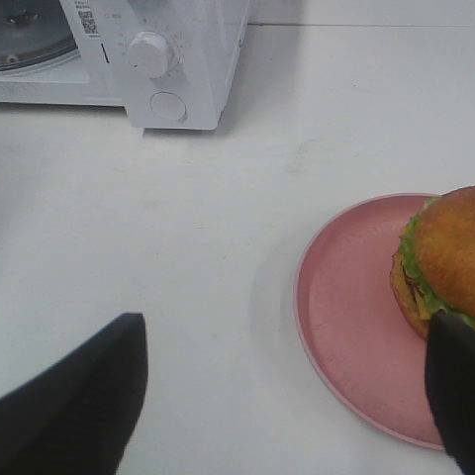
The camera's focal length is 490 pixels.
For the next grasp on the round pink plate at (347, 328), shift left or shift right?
Right.

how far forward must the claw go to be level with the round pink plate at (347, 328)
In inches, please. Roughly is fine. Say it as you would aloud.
Nine inches.

